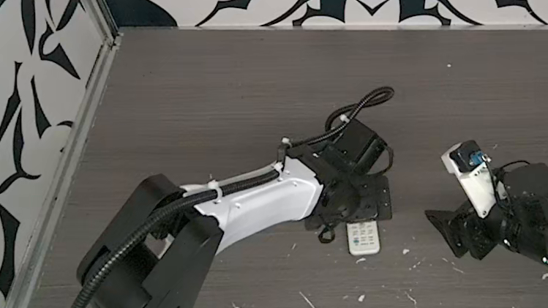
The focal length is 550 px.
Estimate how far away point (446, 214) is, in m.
0.715
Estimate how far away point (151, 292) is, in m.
0.467
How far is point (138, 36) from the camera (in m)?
1.248
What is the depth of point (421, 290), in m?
0.877
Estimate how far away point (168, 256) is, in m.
0.471
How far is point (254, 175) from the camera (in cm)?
58.8
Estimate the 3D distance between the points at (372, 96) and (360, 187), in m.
0.160
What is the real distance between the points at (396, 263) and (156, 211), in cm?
48.2
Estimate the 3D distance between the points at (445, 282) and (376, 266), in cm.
11.2
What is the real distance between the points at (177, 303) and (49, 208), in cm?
66.0
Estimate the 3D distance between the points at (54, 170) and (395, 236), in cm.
66.2
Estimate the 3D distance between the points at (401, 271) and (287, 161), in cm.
36.6
